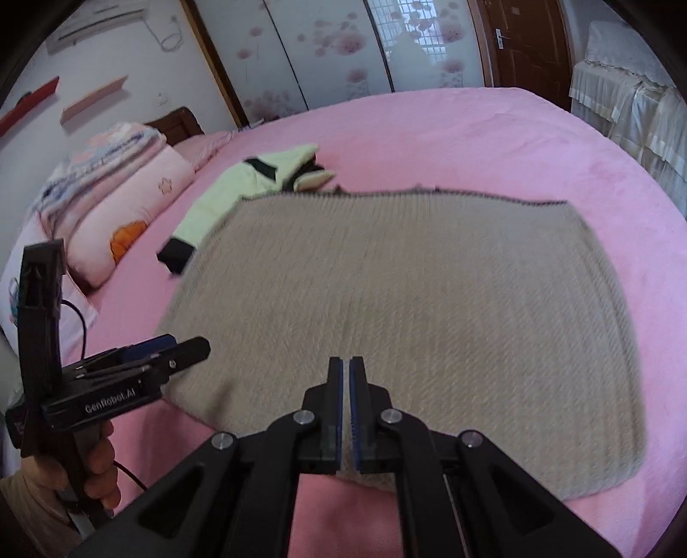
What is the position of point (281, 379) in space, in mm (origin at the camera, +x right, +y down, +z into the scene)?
(-53, 72, 209)

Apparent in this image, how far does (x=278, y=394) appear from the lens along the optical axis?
20.1cm

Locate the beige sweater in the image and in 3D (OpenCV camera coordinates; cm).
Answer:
[408, 326], at (5.2, 2.6, 20.6)

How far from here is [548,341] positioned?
0.163 metres

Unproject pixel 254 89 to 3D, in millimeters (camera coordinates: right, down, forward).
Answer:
(-786, -1805, 1671)

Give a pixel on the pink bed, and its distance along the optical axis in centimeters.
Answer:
(515, 141), 39.4 centimeters

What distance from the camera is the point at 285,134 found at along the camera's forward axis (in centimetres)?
90.6

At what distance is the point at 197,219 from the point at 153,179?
1.912 ft

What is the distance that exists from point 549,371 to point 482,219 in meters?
0.183

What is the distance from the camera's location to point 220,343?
0.807 ft

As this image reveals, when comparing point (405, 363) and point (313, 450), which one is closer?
point (313, 450)

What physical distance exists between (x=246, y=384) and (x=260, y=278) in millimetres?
123

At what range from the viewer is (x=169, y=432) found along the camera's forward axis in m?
0.205

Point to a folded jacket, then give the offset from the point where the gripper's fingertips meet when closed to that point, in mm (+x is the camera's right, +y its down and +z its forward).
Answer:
(228, 192), offset (-237, -243, 338)

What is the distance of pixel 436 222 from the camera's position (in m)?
0.275

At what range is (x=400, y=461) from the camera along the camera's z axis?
0.201 ft

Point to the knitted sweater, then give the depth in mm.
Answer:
(408,301), 217 mm

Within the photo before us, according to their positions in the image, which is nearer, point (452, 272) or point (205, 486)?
point (205, 486)

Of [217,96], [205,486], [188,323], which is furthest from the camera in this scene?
[217,96]

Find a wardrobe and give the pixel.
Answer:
(326, 52)

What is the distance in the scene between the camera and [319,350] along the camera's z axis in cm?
21.5

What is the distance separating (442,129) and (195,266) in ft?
1.981
